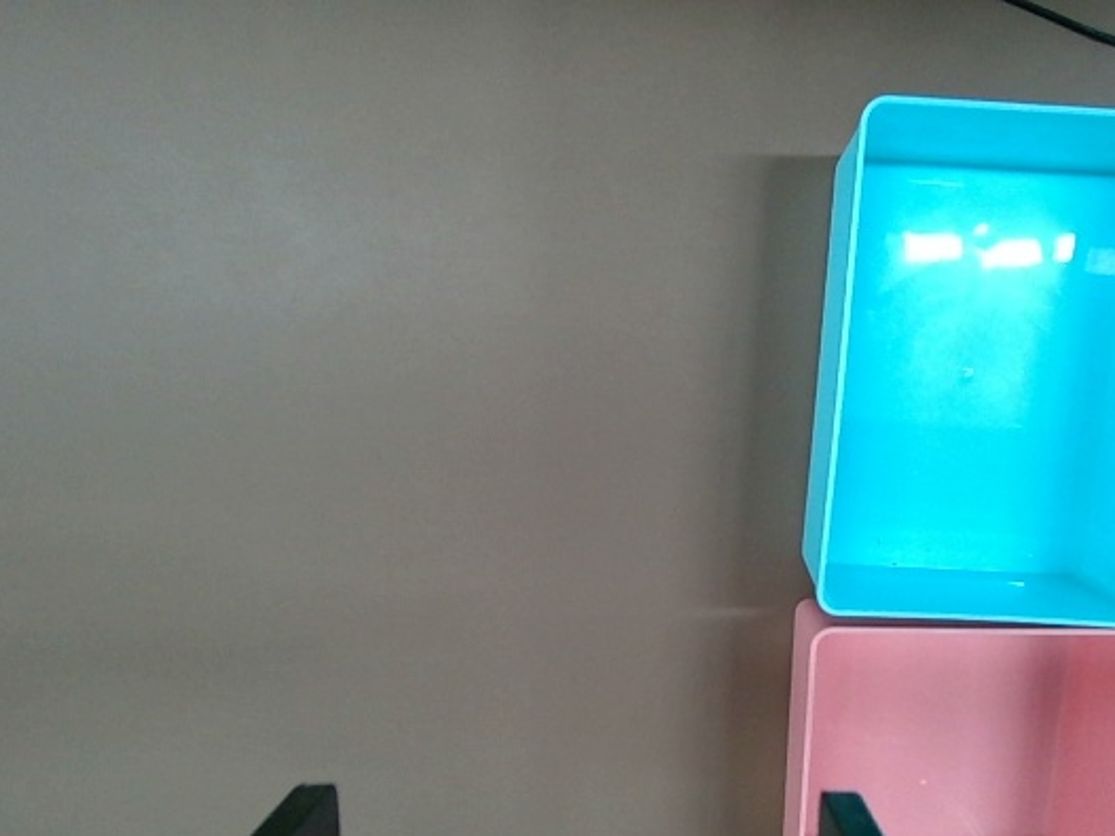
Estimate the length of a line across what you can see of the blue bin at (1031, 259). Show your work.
Real span ≈ 32.6 cm
Edges: (1007, 621), (1051, 106)
Span in the image = sqrt((1051 - 1007)^2 + (621 - 106)^2) = 517 px
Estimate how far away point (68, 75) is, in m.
0.568
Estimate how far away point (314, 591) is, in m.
0.636
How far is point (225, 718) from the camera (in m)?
0.654
